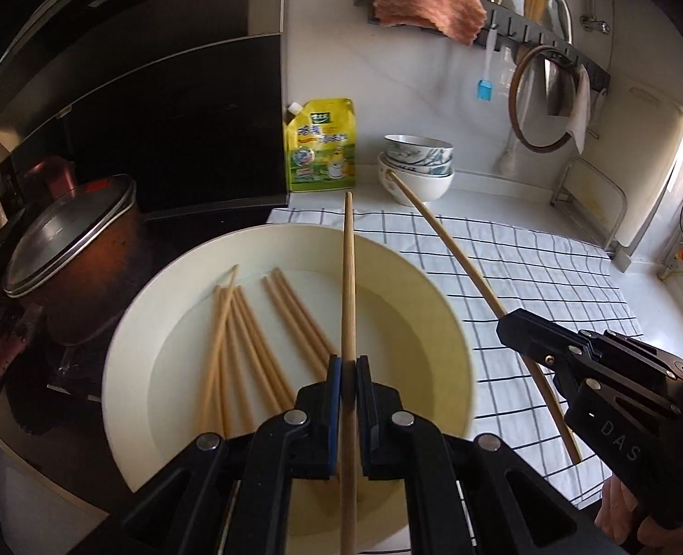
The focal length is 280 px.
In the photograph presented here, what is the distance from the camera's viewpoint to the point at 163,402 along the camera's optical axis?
194 millimetres

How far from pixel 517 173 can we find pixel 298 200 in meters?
0.50

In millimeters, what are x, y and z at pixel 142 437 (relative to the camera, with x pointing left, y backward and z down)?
(163, -156, 126)

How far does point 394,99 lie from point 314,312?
0.42 metres

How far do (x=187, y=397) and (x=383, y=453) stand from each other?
0.21m

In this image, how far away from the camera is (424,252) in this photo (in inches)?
15.13

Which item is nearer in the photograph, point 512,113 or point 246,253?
point 246,253

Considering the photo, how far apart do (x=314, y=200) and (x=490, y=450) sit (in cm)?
47.1

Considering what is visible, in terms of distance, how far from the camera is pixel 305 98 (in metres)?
0.42

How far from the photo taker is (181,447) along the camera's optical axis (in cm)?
16.9

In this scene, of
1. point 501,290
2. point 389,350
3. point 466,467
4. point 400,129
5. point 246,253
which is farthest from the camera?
point 400,129

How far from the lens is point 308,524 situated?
136 millimetres

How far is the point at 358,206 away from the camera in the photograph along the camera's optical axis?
1.539 feet

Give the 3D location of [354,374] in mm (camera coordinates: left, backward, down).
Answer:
(-6, -115, 41)

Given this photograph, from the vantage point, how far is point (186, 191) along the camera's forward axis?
438mm

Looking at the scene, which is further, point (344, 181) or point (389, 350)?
point (344, 181)

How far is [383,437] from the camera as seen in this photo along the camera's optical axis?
0.07 m
